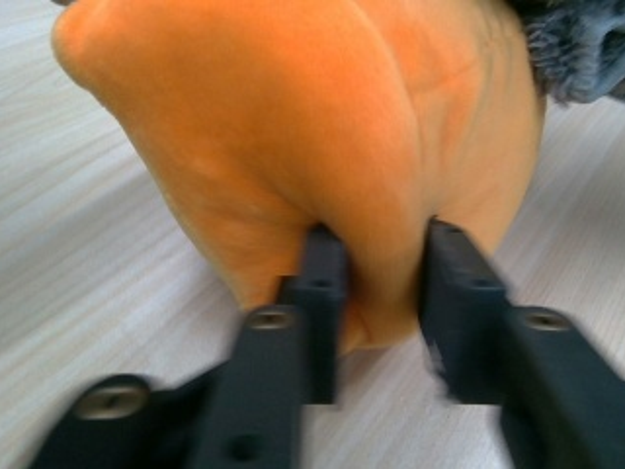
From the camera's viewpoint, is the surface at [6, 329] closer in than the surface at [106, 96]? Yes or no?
No.
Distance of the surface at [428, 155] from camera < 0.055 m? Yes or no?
No.
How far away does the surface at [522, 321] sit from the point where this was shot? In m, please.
About 0.067 m.
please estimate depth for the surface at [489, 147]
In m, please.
About 0.113 m.
